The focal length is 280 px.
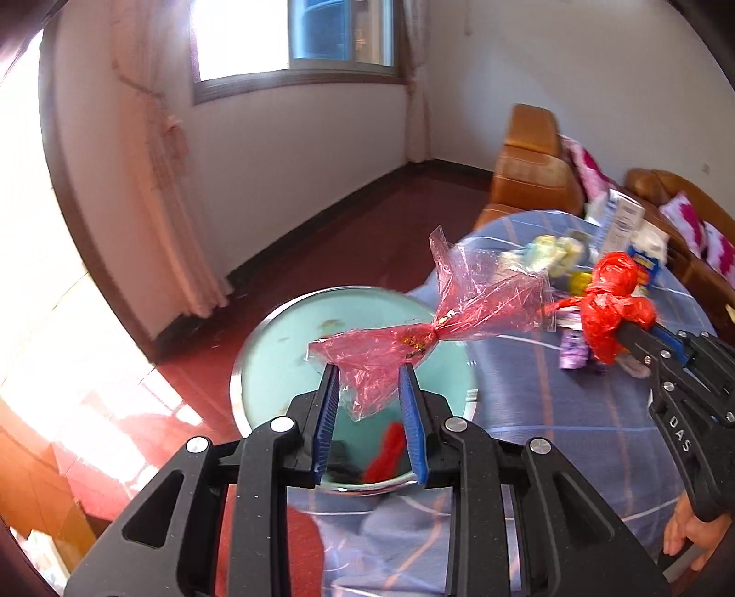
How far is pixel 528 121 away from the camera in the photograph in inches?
42.88

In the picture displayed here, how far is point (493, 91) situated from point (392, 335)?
2.69 m

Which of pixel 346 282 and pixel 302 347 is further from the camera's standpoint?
pixel 346 282

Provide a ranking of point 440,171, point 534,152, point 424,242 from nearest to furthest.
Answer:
point 534,152 < point 424,242 < point 440,171

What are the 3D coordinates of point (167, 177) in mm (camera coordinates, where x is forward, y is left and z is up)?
(634, 603, 375)

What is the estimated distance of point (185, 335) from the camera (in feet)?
3.30

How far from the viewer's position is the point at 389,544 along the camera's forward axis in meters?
0.20

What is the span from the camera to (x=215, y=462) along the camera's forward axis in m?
0.06

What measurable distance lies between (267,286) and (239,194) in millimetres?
449

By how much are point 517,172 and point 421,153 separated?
4.947ft

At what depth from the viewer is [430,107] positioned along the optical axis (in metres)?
2.10

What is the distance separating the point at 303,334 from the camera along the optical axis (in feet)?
1.09

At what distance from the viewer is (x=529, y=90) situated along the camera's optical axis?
1.61m

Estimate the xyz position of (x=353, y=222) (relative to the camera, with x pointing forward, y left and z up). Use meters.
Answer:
(1.735, 0.089, 0.494)

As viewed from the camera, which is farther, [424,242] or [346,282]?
[424,242]

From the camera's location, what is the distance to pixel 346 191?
1757 mm

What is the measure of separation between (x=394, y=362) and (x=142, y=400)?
1.17m

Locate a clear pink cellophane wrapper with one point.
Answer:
[416,331]

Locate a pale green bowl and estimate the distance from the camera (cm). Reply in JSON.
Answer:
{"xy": [280, 340], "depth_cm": 30.7}
